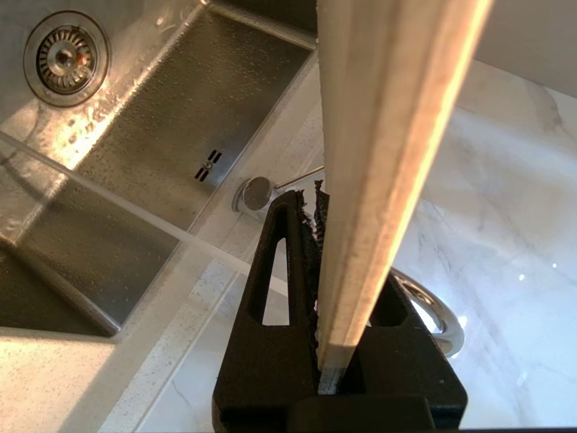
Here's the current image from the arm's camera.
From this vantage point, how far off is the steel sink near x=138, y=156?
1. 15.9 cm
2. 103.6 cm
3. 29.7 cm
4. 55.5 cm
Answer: 4
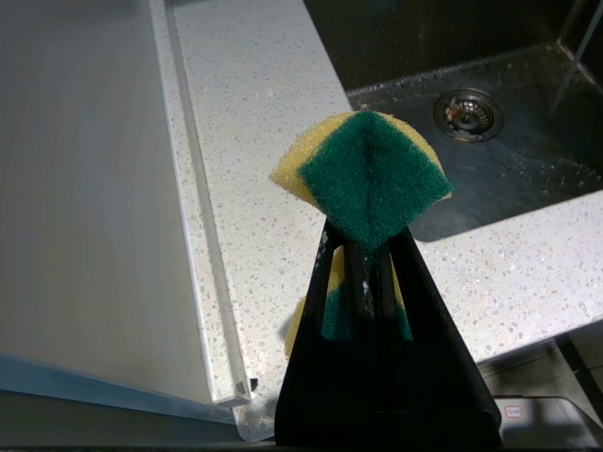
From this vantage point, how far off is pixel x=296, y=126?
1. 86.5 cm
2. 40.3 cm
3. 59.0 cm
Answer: 2
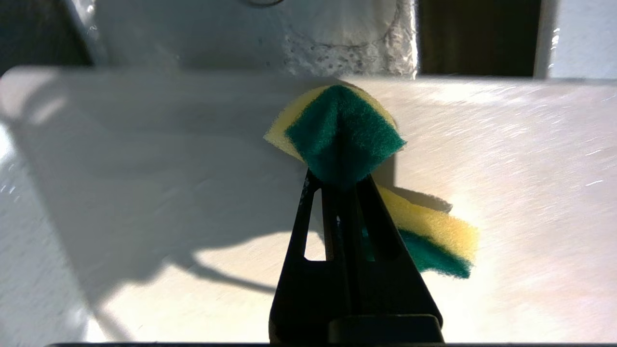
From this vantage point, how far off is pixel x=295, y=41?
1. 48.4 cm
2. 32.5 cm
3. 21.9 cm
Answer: 1
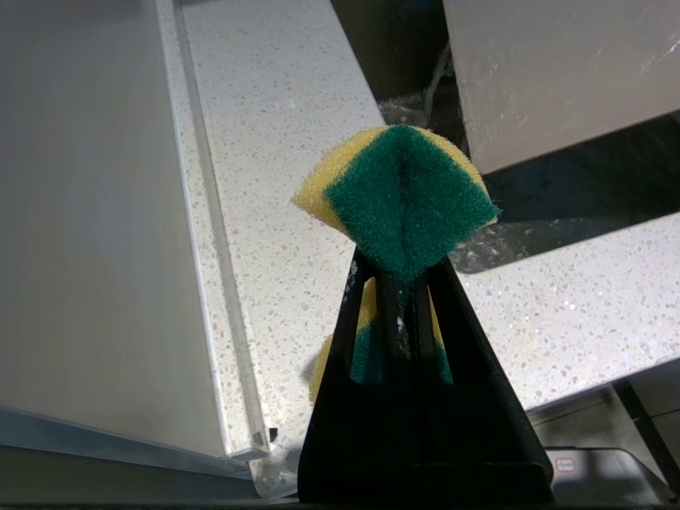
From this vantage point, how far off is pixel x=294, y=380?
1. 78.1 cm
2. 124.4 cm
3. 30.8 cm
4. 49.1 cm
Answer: 3
